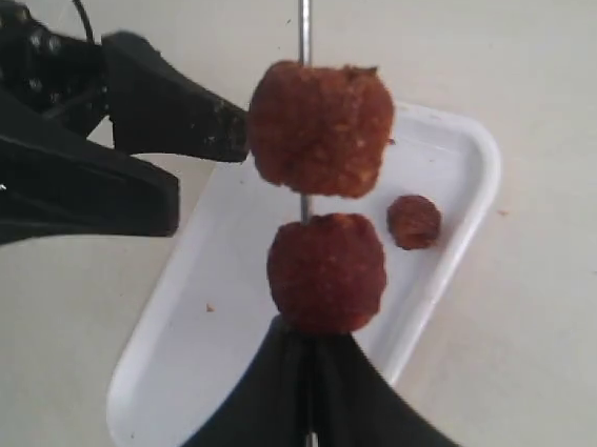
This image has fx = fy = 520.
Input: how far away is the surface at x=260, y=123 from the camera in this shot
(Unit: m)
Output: 0.097 metres
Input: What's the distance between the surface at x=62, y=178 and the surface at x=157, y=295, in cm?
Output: 21.9 centimetres
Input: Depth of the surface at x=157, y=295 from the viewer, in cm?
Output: 35.4 centimetres
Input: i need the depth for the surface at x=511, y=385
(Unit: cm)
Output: 19.4 centimetres
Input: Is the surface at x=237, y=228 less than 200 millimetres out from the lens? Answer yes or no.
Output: No
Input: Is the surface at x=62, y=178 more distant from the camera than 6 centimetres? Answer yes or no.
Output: Yes
